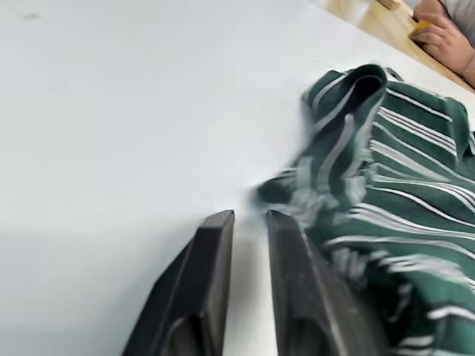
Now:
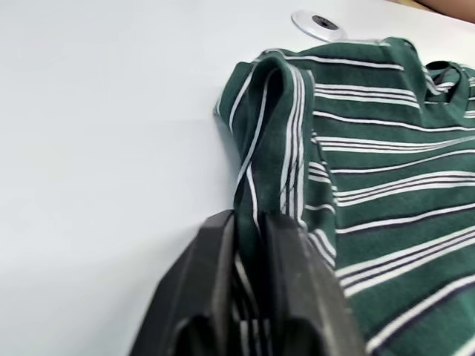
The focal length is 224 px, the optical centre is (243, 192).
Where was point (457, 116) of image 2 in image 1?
out of view
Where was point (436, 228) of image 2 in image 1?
[446, 224]
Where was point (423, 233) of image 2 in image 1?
[435, 222]
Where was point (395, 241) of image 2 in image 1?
[411, 217]
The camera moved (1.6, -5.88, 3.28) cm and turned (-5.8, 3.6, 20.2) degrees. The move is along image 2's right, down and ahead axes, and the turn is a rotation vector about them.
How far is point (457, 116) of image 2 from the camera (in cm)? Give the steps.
Match in image 1: out of view, so can't triangulate
Depth by eye ≈ 19.0 cm
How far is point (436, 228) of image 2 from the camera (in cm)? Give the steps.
Match in image 1: (446, 224)
Lens distortion: small
Corrected for the turn = (446, 224) rotated by (5.8, -3.6, -20.2) degrees = (418, 134)
Disparity in y = 134 − 228 = -94 px
Pixels from centre = 134 − 192 = -58 px
Depth = (focal length × move down − pixels from centre × move ahead) / disparity = (224 × (-5.88) − (-58) × 3.28) / (-94) = (-1317.12 − (-190.24)) / (-94) = -1126.88 / (-94) = 12.0 cm
